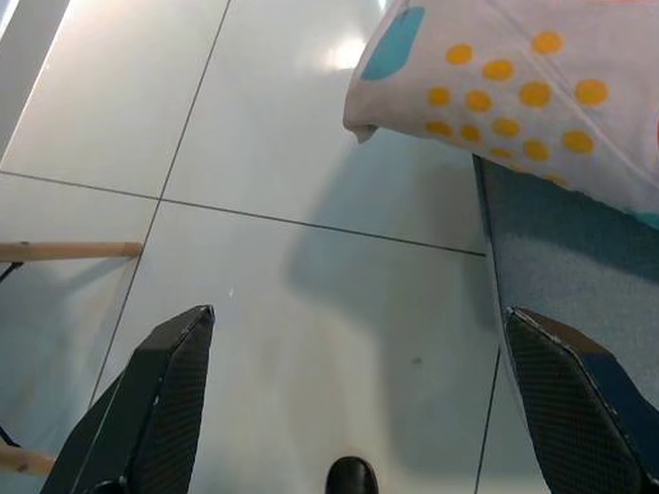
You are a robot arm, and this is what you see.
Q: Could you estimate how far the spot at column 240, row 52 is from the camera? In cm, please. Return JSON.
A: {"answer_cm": 91.6}
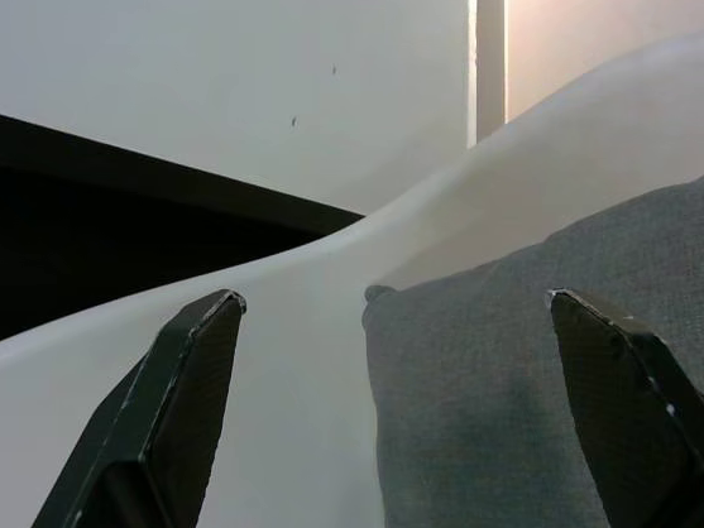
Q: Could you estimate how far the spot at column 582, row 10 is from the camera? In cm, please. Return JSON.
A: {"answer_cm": 76.9}
